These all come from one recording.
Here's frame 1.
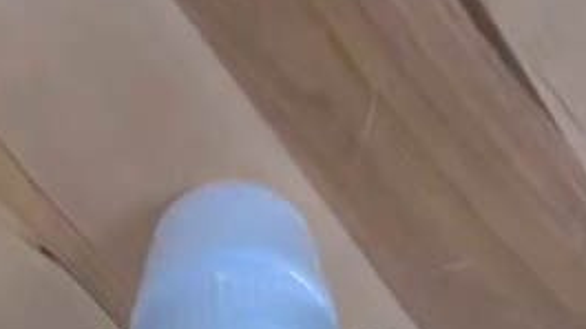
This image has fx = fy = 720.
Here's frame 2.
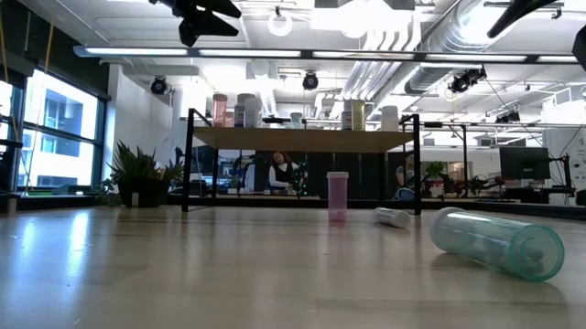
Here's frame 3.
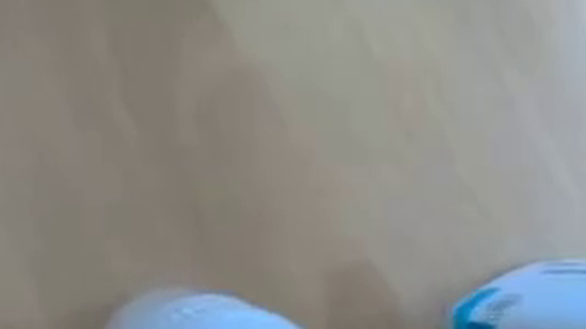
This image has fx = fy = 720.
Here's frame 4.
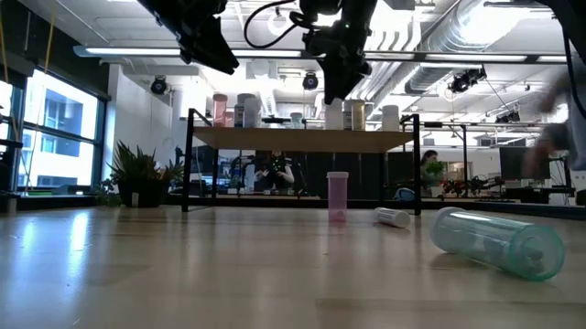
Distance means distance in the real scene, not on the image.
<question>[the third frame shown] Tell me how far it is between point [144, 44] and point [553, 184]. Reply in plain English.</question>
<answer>Estimated: 10.9 cm.</answer>
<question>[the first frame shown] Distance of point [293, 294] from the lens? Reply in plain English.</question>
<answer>About 10.1 cm.</answer>
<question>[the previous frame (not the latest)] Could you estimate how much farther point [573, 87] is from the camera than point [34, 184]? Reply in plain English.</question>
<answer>My estimate is 5.1 cm.</answer>
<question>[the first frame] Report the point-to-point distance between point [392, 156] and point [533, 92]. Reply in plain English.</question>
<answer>About 2.9 cm apart.</answer>
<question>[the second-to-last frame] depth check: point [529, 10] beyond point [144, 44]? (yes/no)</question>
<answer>yes</answer>
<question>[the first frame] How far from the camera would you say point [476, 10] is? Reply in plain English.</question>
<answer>Around 14.3 cm.</answer>
